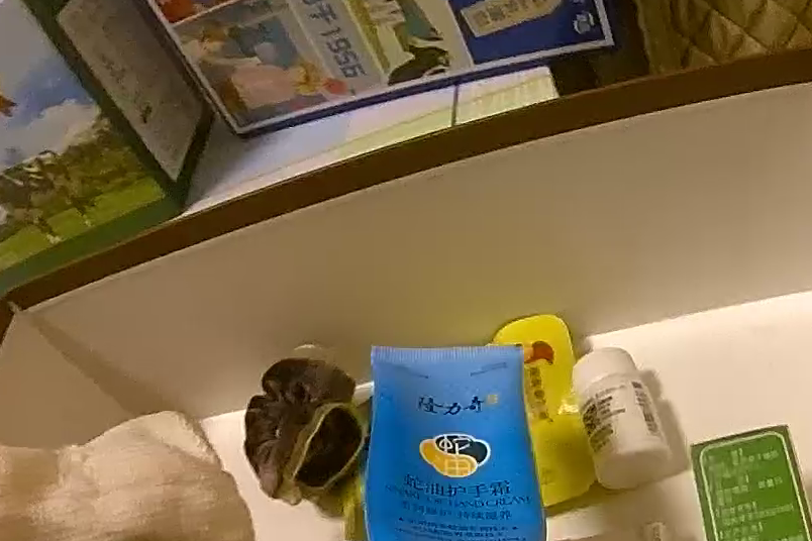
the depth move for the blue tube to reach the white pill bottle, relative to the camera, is farther
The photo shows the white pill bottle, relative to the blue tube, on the right.
